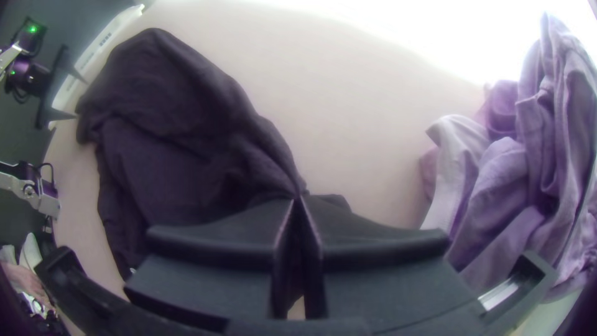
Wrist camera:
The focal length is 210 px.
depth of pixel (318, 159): 22.8 cm
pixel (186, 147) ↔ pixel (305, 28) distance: 25.7 cm
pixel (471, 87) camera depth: 24.9 cm
